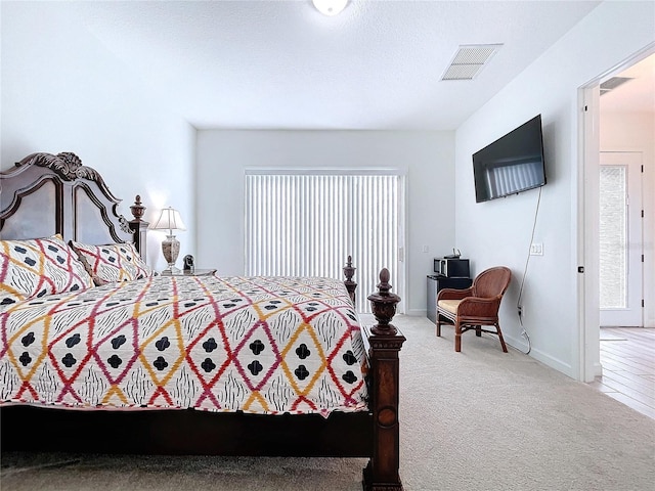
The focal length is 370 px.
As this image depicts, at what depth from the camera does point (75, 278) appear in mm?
2188

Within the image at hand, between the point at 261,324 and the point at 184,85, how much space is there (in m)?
3.32

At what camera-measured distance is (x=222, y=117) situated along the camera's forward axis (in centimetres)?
486

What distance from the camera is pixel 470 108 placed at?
15.3 ft

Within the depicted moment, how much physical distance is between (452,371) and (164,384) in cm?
235

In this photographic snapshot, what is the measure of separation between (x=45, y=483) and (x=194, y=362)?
0.88 metres

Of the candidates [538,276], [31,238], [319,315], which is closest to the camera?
[319,315]

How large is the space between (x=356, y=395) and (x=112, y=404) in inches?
38.7

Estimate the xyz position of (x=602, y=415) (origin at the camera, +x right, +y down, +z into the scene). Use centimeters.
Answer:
(167, 103, 227)

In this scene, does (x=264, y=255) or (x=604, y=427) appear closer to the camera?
(x=604, y=427)

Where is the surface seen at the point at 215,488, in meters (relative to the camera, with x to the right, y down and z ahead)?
(-0.48, 1.04, 1.59)

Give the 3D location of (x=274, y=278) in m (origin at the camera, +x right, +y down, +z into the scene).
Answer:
(-0.40, 0.25, 2.85)

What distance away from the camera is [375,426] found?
1498 mm

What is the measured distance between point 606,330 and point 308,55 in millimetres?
4633

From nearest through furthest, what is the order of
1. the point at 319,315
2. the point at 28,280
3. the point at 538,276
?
1. the point at 319,315
2. the point at 28,280
3. the point at 538,276

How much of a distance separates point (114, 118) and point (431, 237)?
13.8 ft

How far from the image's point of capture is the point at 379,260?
18.3ft

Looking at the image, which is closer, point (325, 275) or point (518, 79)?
point (518, 79)

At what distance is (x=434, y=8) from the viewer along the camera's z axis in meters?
2.64

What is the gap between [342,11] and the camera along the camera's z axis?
2672 millimetres

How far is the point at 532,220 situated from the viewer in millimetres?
3570

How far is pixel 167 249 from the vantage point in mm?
3969

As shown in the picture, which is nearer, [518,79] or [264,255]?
[518,79]
